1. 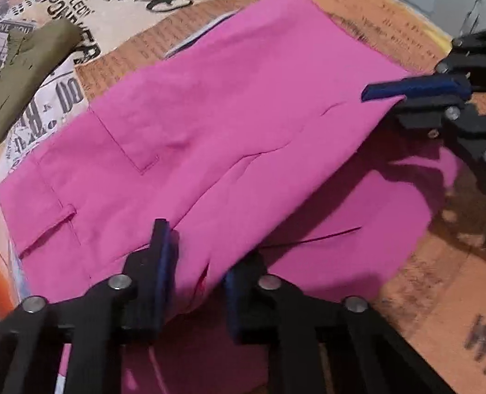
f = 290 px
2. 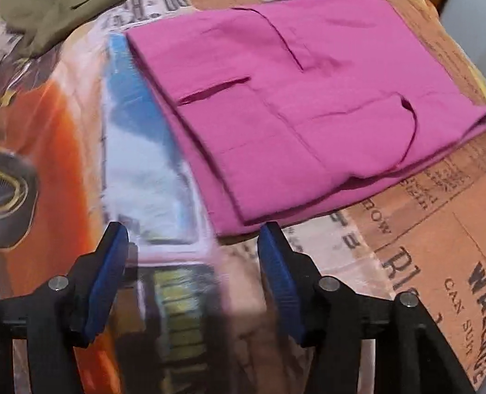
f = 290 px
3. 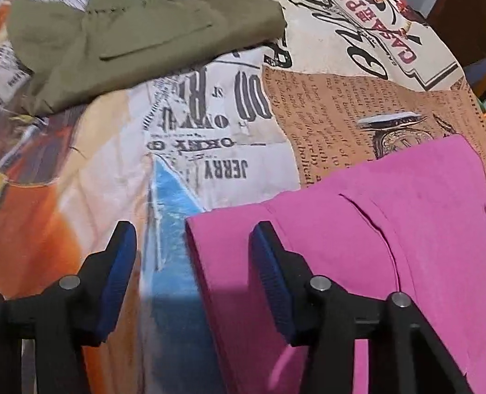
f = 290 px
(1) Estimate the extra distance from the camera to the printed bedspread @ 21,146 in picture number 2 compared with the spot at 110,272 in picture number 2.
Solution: 0.112 meters
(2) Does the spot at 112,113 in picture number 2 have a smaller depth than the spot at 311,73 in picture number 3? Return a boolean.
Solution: true
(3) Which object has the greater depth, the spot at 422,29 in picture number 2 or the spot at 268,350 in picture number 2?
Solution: the spot at 422,29 in picture number 2
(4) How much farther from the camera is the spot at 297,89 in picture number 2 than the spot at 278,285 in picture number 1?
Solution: 0.086 meters
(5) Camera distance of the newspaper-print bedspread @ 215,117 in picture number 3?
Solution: 0.229 meters
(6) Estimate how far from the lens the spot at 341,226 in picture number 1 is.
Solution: 0.134 meters
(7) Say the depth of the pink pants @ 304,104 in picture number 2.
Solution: 0.159 meters
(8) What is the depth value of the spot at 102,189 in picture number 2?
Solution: 0.151 meters
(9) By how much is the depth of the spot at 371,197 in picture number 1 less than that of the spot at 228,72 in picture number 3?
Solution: 0.102 meters
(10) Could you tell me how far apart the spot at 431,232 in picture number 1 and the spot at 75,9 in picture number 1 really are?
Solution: 0.595 meters
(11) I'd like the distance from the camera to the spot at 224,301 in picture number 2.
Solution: 0.121 meters
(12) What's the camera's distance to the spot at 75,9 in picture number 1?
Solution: 0.373 meters
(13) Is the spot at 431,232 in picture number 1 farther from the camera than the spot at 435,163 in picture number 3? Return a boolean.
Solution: false
